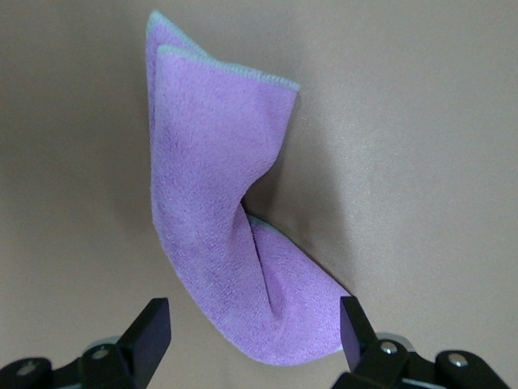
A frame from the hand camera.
left or right from the jaws to the towel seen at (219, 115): left
end effector approach offset of the towel: 30 millimeters
